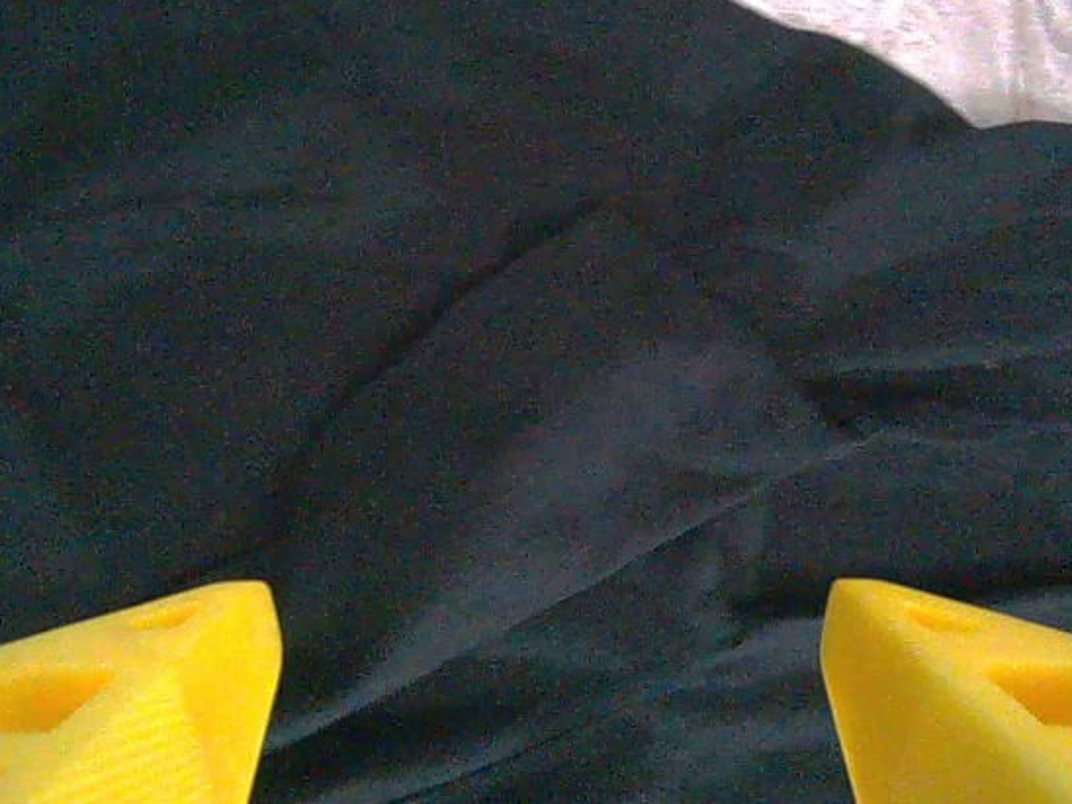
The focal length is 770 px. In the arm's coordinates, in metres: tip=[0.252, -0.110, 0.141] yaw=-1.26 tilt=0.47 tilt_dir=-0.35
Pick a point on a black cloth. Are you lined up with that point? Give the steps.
Black cloth: at (392, 257)
Going straight down, the gripper lands at: (420, 436)
Error right in the picture ≈ -0.006 m
Error up in the picture ≈ 0.047 m
Picture right, in the arm's axes = (cos(yaw), sin(yaw)) = (cos(-1.26), sin(-1.26)) = (0.306, -0.952)
Picture up, in the arm's axes = (-sin(yaw), cos(yaw)) = (0.952, 0.306)
Move = error right · picture right + error up · picture up = -0.006 · (0.306, -0.952) + 0.047 · (0.952, 0.306) = (0.043, 0.020) m
Target = tip + move = (0.252, -0.110) + (0.043, 0.020) = (0.295, -0.090) m
Length of the move = √(0.043² + 0.020²) = 0.047 m
Lined up (within 0.02 m)? 0.047 ≥ 0.02, so no
